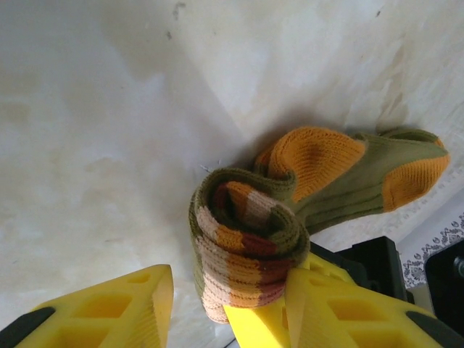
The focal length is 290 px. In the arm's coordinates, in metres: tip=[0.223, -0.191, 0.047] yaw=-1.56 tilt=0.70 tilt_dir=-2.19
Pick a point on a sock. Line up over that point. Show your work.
Sock: pixel (249, 238)
Where the gripper would land: (179, 207)
Error right in the picture: about 0.008 m
Error up in the picture: about 0.017 m (measured parallel to the ground, though from here the point appears below the landing spot)
Picture right, in the arm's axes = (cos(yaw), sin(yaw)) = (cos(-1.56), sin(-1.56)) = (0.011, -1.000)
Picture up, in the arm's axes = (-sin(yaw), cos(yaw)) = (1.000, 0.011)
Move = error right * picture right + error up * picture up = 0.008 * (0.011, -1.000) + 0.017 * (1.000, 0.011) = (0.017, -0.008) m
Target = tip + move = (0.223, -0.191) + (0.017, -0.008) = (0.240, -0.199) m
Length of the move = sqrt(0.017^2 + (-0.008)^2) = 0.019 m
Lined up to begin with (within 0.02 m)? 0.019 < 0.02, so yes
